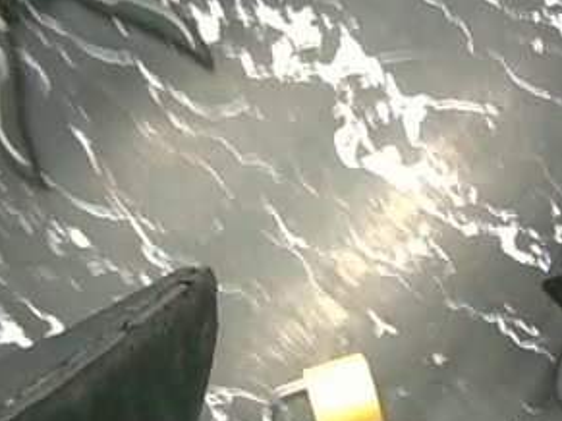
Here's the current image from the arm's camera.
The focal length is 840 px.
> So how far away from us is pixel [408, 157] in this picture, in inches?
about 17.9 inches
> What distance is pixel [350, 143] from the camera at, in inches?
about 18.1 inches
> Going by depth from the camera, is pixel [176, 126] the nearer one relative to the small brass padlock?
no
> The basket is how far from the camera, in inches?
I can't tell, because I don't see any basket.
